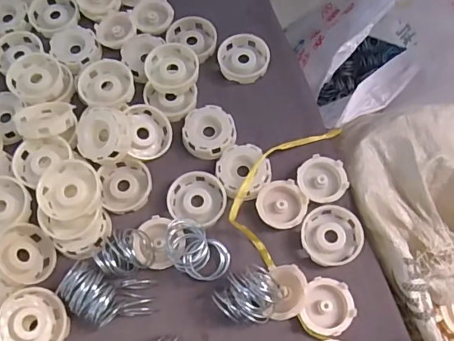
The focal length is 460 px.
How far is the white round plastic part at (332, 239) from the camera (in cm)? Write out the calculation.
Edges: (300, 235), (364, 235)
Real span ≈ 6.7 cm
Span in the image = 364 − 300 = 64 px
Depth = focal length × real span / span in the image = 460 × 6.7 / 64 = 48.2 cm
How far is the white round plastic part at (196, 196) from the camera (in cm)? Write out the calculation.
Edges: (166, 200), (226, 199)
Real span ≈ 6.6 cm
Span in the image = √((226 − 166)² + (200 − 199)²) = 60 px
Depth = focal length × real span / span in the image = 460 × 6.6 / 60 = 50.6 cm
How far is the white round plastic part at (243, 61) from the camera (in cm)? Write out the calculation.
Edges: (217, 57), (270, 57)
Real span ≈ 6.6 cm
Span in the image = 270 − 217 = 53 px
Depth = focal length × real span / span in the image = 460 × 6.6 / 53 = 57.3 cm
